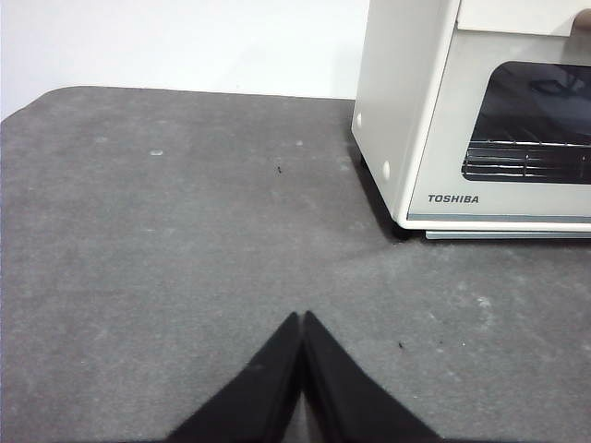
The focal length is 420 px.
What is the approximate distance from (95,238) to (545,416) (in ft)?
1.117

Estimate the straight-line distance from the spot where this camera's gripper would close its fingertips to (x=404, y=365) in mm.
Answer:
165

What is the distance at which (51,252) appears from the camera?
32.7 centimetres

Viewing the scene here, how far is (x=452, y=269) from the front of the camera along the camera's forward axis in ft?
1.140

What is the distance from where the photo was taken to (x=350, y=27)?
26.06 inches

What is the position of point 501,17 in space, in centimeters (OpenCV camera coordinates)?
(12.1, -12.4, 25.6)

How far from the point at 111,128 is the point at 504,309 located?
493 millimetres

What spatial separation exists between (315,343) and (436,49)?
0.772 ft

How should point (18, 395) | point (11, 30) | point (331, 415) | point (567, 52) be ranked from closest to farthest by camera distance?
point (331, 415) → point (18, 395) → point (567, 52) → point (11, 30)

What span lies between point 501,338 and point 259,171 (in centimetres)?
29.5

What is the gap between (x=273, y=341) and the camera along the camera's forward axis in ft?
0.331

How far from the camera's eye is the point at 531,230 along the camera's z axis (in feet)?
1.166

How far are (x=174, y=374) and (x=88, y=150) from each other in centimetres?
34.0

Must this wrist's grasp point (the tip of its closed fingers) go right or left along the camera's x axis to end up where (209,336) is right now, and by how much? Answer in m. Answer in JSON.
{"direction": "left", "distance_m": 0.061}

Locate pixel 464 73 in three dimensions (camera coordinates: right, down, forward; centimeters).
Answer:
(10.6, -9.8, 27.7)

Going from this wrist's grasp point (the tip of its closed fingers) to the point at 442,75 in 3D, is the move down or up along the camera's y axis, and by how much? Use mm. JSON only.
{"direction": "up", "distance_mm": 126}

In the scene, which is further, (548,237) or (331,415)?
(548,237)

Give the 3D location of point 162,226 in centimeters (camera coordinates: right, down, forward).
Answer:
(-12.3, 0.4, 36.7)

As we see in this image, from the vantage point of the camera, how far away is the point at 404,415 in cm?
7.0

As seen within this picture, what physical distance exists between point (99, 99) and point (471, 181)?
0.554 metres

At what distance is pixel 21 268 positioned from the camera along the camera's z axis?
0.310 meters

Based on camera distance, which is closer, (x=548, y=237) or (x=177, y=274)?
(x=177, y=274)

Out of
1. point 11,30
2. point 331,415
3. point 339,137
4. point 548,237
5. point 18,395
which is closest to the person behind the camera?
point 331,415

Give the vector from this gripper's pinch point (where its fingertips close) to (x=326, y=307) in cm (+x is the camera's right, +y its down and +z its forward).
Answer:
(1.6, 3.2, 17.7)

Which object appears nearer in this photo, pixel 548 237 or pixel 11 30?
pixel 548 237

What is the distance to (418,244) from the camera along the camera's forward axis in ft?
1.227

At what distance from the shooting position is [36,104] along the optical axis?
59.6 centimetres
